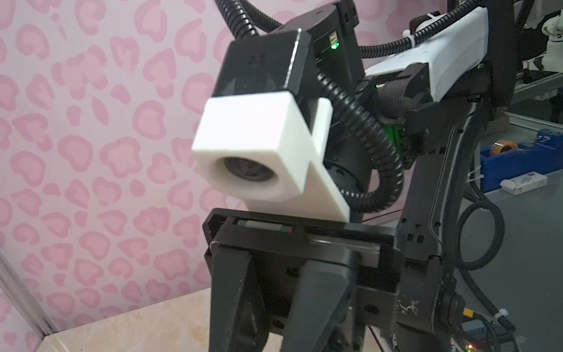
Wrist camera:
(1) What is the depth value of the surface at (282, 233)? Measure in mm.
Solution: 160
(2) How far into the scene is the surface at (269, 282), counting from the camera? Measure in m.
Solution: 0.167
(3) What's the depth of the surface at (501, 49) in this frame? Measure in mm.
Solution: 385
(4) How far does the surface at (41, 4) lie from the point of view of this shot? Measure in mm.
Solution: 518
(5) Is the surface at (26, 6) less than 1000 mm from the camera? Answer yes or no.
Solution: Yes.
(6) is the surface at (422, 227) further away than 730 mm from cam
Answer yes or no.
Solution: No.
